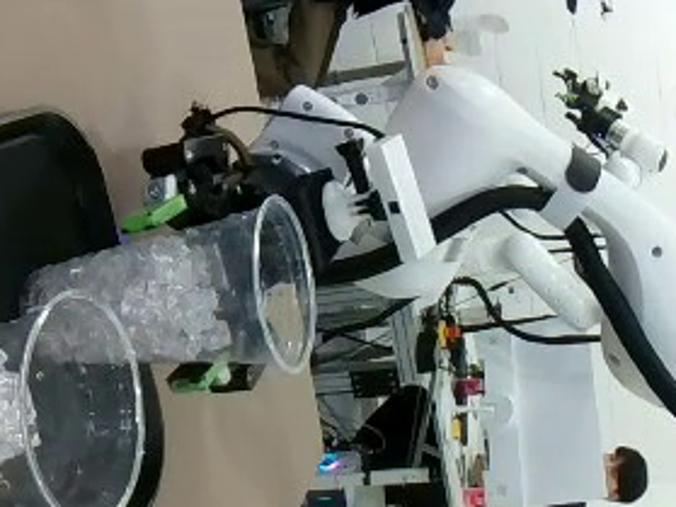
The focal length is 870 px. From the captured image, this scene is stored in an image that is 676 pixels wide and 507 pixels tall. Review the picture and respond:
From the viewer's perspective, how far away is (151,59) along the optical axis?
66.8 centimetres

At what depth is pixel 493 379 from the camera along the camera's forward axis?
2.81 metres

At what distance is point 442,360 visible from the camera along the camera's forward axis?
2815 mm

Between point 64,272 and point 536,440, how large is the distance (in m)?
2.39

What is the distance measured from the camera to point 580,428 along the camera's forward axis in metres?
2.60

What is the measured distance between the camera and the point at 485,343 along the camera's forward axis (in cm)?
298.1

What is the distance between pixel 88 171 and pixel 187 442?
237mm

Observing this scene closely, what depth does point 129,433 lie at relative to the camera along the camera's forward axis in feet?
1.16

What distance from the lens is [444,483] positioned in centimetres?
286.8

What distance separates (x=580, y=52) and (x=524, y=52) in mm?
248

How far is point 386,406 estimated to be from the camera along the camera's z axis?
3.26m

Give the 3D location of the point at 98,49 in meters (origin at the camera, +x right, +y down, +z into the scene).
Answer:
(-0.163, -0.144, 0.580)

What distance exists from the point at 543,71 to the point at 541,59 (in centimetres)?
5.6

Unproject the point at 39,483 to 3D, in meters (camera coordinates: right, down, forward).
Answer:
(-0.109, 0.080, 0.295)

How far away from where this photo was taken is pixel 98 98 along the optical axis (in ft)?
1.88

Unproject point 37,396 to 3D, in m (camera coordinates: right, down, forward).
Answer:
(-0.130, 0.059, 0.360)
